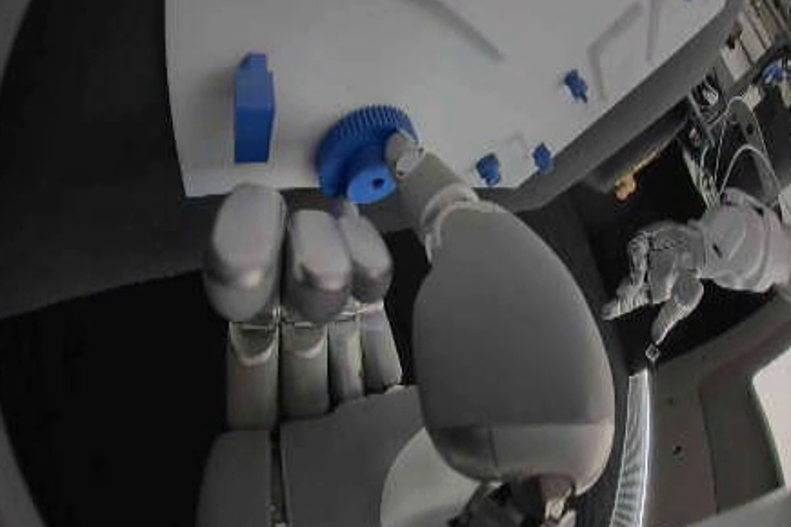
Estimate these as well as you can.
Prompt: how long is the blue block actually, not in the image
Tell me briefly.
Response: About 31 mm.

